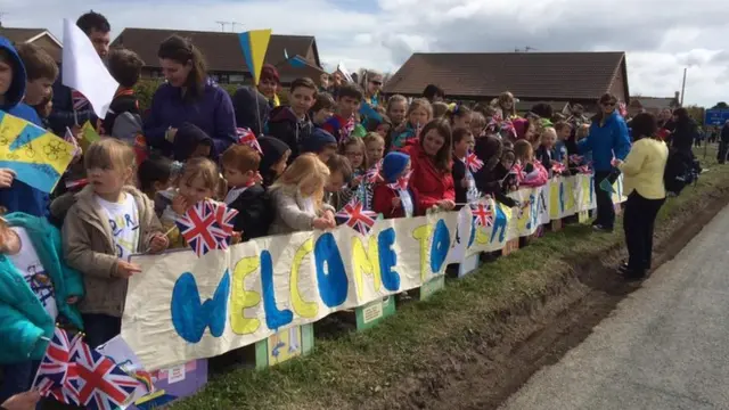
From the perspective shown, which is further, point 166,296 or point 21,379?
point 166,296

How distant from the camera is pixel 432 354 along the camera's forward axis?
189 inches

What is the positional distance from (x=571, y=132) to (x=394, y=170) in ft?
19.9

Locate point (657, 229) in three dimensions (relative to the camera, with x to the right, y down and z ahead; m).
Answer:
(5.31, 0.44, 10.95)

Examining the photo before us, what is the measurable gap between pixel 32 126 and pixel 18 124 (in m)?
0.06

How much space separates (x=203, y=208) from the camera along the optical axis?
348cm

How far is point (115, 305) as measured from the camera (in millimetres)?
3305

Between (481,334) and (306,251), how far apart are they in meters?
1.98

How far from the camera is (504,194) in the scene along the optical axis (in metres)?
7.50

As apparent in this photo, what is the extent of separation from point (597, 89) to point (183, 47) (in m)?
47.1

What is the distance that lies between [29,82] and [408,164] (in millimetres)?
3218

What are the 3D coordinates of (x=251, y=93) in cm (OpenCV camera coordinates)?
(-100, -98, 534)

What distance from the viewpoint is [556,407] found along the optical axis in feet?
14.3

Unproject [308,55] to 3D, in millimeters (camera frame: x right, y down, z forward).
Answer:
(-5568, -14792, 59781)

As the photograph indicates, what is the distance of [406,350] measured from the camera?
15.6 feet

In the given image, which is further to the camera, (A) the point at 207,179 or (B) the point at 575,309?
(B) the point at 575,309

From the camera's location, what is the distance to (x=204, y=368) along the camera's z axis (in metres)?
3.80

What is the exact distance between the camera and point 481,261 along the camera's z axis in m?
7.44

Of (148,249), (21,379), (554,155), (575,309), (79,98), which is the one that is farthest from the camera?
(554,155)

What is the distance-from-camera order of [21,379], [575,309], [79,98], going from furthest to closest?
[575,309] → [79,98] → [21,379]

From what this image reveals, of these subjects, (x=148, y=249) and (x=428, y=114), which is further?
(x=428, y=114)

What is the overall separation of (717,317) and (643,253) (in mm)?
1817

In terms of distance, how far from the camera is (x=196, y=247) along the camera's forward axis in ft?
11.6
